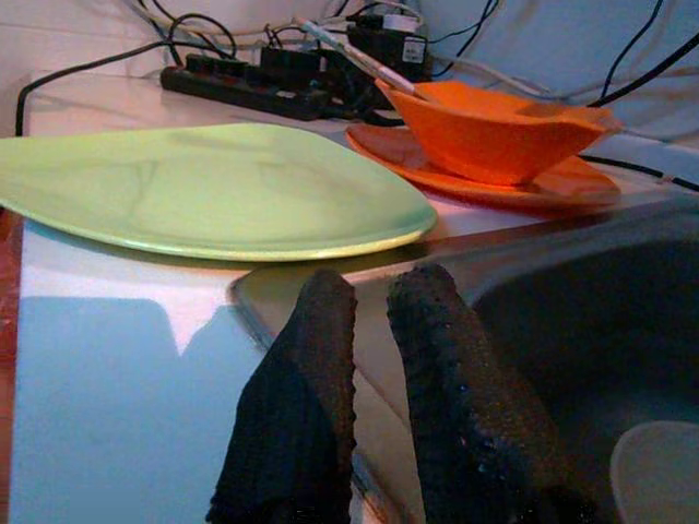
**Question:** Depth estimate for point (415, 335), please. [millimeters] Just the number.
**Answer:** 82

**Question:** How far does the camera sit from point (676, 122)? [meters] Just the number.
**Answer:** 0.435

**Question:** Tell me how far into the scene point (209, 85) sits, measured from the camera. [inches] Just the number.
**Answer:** 21.7

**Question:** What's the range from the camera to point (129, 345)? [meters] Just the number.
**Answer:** 0.134

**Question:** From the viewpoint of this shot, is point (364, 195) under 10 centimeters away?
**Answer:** no

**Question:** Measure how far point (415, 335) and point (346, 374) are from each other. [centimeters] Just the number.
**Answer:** 1.8

